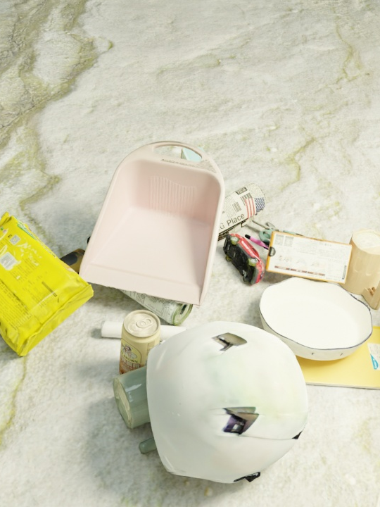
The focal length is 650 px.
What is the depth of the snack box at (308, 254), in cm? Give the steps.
Edges: (269, 250), (349, 264)
Actual size ≈ 15.2 cm
Apparent size = sqrt((349 - 269)^2 + (264 - 250)^2) = 81 px
Distance = focal length * actual size / apparent size = 650 * 15.2 / 81 = 122.0 cm
